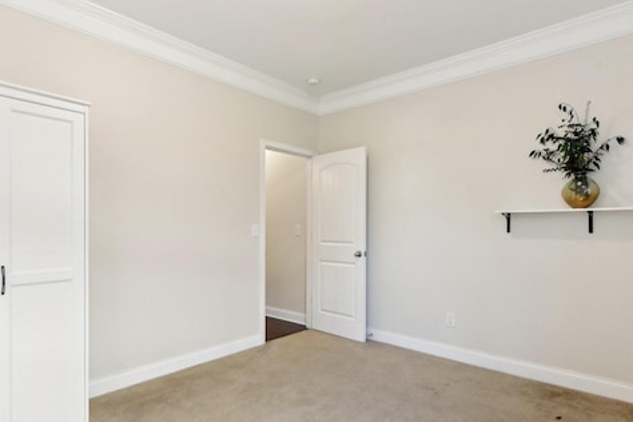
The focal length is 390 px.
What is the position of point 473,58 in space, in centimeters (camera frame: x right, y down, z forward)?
(135, -131, 343)

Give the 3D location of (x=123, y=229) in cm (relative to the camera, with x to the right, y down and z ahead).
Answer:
(-144, 14, 288)

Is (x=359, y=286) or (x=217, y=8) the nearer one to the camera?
(x=217, y=8)

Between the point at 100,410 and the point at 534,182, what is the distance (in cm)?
354

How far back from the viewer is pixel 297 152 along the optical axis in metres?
4.37

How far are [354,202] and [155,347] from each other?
232 cm

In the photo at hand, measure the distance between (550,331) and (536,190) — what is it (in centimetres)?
110

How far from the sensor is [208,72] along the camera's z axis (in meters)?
3.49

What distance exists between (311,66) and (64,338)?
2.93 m

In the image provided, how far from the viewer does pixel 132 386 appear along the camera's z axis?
2.83 meters

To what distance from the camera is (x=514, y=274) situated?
3184mm

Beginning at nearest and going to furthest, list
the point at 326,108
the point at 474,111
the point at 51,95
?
the point at 51,95, the point at 474,111, the point at 326,108

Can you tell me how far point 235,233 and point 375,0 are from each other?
223 cm

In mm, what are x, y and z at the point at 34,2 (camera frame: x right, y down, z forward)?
(-1780, -1310, 2493)

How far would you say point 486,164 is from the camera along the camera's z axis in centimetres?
338

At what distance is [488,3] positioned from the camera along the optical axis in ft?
8.88

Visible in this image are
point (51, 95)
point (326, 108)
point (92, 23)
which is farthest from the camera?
point (326, 108)

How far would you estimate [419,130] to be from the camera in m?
3.82

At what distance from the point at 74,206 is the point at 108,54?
1359 mm

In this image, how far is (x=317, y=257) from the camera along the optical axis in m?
4.45

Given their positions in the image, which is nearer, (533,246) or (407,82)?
(533,246)

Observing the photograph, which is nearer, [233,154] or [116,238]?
[116,238]

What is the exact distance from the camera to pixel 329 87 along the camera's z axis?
13.9ft
